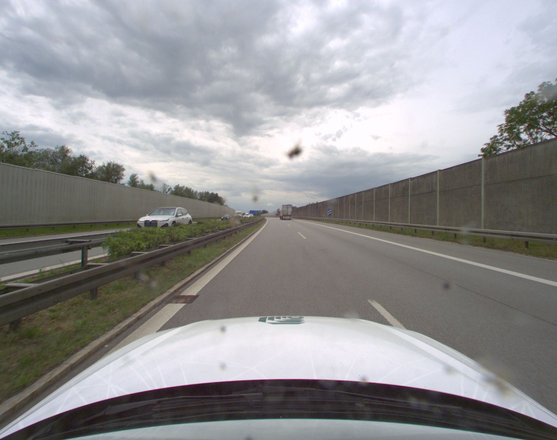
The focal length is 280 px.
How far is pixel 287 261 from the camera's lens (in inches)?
350

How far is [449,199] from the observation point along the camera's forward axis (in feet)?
56.4

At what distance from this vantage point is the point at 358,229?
2482 cm

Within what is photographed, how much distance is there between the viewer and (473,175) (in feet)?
49.5

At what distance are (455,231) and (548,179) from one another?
392cm

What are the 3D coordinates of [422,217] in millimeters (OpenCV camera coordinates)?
(10608, -191, 20408)

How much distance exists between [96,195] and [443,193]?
2928cm

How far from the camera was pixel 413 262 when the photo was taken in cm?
828

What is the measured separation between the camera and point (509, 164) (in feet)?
41.6

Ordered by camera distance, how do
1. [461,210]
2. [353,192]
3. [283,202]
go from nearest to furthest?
[461,210] < [353,192] < [283,202]

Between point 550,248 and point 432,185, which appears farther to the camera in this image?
point 432,185

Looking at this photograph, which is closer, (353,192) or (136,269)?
(136,269)

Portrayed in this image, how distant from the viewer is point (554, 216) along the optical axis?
35.0ft

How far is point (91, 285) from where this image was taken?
3878 millimetres

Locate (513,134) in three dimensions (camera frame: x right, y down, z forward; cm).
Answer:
(2691, -963, 3143)

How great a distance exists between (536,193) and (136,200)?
36086 mm

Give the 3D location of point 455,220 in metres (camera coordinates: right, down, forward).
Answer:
(10.61, 0.00, 16.56)

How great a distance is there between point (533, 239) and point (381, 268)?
6.12 meters

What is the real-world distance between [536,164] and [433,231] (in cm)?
569

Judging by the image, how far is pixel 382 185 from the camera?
2795cm

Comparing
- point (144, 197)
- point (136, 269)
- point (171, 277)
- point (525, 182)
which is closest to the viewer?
point (136, 269)

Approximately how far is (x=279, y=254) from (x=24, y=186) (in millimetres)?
19608
